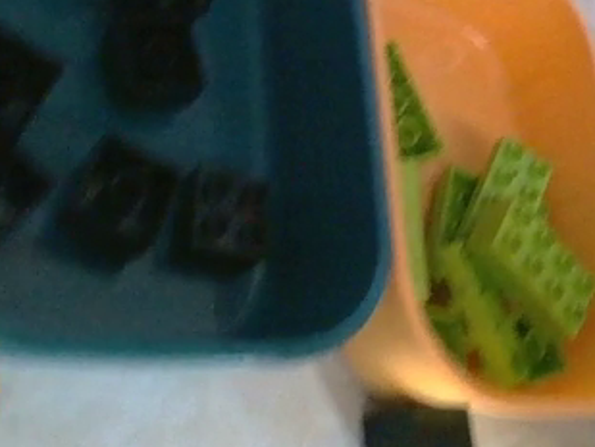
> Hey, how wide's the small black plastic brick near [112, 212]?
I'd put it at 3.4 centimeters.
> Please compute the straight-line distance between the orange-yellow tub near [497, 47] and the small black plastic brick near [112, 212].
It's about 27.2 centimeters.
